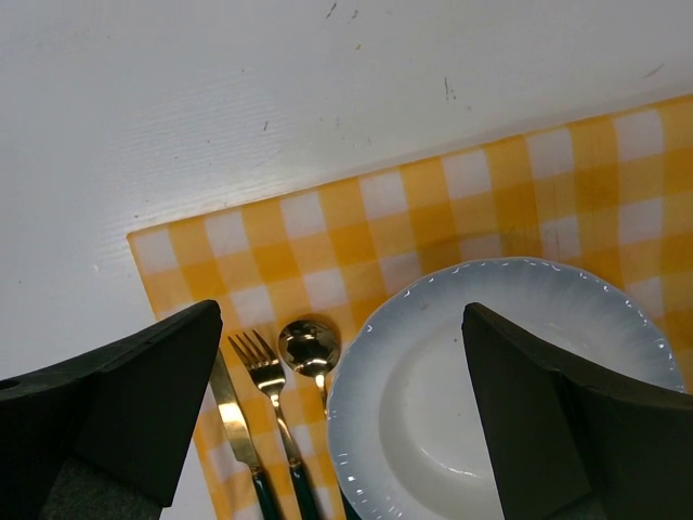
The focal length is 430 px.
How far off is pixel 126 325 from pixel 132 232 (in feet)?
0.227

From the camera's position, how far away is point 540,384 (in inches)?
3.27

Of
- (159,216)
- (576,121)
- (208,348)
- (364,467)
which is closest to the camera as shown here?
(208,348)

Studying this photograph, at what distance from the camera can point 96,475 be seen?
0.271ft

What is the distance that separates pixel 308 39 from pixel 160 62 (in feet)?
0.315

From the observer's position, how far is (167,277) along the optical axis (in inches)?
11.06

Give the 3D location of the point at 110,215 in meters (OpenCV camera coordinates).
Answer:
(-0.167, -0.028, 0.287)

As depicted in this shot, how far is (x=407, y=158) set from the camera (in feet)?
0.880

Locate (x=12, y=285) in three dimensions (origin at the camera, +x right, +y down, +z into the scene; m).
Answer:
(-0.246, 0.020, 0.301)

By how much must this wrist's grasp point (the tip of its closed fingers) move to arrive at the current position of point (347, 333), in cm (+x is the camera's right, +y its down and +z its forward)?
(0.0, 3.2, 13.4)

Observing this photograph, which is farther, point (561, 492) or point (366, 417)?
point (366, 417)

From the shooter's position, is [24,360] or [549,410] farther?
[24,360]

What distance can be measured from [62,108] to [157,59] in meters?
0.074

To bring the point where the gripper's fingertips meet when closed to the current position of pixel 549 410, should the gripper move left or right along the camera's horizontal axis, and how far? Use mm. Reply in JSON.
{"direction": "right", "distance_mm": 42}

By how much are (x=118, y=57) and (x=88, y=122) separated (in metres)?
0.047

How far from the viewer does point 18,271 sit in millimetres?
299

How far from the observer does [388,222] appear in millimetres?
261

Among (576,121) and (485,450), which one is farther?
(485,450)

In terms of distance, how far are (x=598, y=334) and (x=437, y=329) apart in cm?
9.3

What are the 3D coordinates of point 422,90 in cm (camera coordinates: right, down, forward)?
(4.1, -10.3, 26.1)

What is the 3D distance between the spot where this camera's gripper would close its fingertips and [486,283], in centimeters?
12.1

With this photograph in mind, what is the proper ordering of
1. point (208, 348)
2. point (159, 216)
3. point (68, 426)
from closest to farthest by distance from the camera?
point (68, 426) < point (208, 348) < point (159, 216)

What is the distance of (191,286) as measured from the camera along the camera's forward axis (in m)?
0.281

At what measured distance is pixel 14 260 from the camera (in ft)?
0.976

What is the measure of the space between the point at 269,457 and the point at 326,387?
0.231 feet

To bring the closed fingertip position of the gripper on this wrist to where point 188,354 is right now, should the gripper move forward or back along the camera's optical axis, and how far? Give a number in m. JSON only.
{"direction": "back", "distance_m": 0.024}

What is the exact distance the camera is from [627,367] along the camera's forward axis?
0.814 feet
